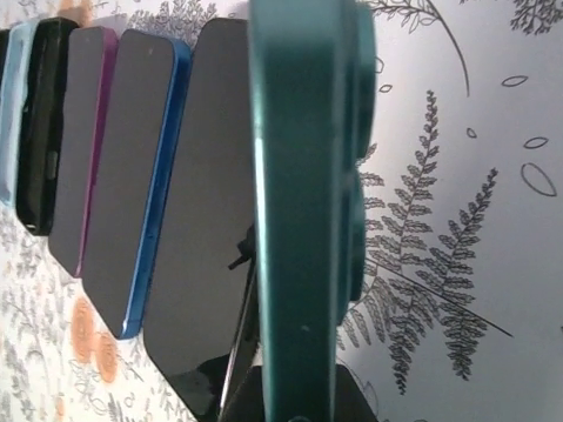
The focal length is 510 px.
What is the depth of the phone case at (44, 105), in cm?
36.9
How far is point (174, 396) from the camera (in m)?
0.221
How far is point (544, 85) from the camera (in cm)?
10.9
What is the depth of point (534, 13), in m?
0.111
